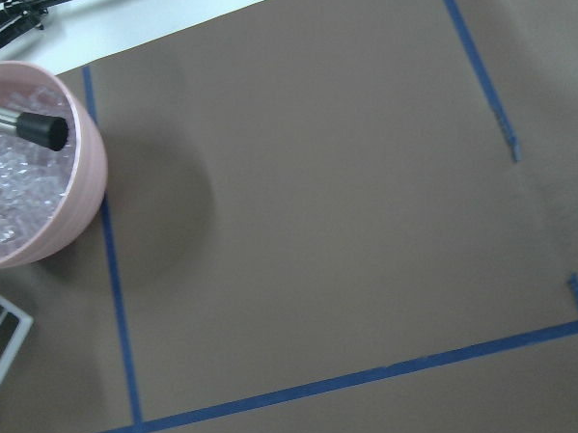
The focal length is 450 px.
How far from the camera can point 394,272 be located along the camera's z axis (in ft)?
1.29

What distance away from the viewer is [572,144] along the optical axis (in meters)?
0.39

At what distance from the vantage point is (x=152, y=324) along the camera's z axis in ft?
1.42

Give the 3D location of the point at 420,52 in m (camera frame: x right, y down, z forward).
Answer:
(0.127, -0.159, 0.435)

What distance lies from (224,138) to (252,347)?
20.8cm

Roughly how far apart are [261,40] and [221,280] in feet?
0.83

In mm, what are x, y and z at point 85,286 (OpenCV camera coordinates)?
(-206, 71, 455)

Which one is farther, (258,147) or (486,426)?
(258,147)

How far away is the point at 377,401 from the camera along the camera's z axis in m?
0.37

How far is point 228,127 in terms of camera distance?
461 millimetres

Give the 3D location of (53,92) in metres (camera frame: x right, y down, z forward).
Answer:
(-0.224, -0.118, 0.428)

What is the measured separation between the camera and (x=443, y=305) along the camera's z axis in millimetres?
379

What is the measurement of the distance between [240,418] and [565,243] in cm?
31.4

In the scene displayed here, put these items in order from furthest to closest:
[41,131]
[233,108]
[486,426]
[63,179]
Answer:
[233,108]
[63,179]
[41,131]
[486,426]

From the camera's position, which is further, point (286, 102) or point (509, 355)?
point (286, 102)

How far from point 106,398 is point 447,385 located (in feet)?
1.01

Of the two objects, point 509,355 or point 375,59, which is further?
point 375,59

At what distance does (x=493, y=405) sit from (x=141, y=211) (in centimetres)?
36.6

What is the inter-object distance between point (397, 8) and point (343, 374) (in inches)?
14.08

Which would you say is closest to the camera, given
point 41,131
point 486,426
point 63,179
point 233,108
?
point 486,426

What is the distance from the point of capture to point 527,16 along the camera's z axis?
16.54 inches

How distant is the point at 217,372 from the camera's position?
16.04 inches

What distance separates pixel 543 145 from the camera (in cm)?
39.1
